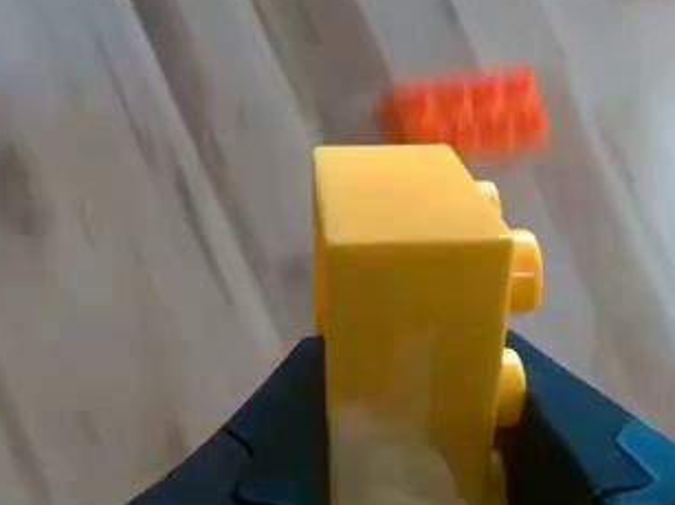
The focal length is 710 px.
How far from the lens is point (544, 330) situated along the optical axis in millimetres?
295

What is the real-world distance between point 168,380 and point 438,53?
0.569ft

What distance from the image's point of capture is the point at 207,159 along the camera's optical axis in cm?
26.1

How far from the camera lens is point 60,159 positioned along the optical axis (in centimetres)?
24.4

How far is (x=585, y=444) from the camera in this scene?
0.232ft

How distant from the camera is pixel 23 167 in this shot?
0.786ft

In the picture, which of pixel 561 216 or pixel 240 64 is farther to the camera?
pixel 561 216

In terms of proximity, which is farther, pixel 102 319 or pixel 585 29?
pixel 585 29

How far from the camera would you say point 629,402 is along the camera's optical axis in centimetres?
30.3

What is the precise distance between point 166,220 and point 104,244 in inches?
0.89

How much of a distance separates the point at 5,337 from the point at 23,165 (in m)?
0.058

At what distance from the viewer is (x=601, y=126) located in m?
0.324

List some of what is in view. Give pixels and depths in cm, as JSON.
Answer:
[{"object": "yellow-orange block", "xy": [403, 266], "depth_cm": 7.7}]

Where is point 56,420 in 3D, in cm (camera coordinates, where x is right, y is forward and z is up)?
(-9.1, 23.0, -5.4)

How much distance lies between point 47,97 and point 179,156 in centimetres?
4.9

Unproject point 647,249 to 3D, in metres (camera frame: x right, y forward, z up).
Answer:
(0.139, 0.320, 0.001)

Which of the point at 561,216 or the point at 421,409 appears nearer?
the point at 421,409

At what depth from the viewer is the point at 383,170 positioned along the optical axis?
96mm
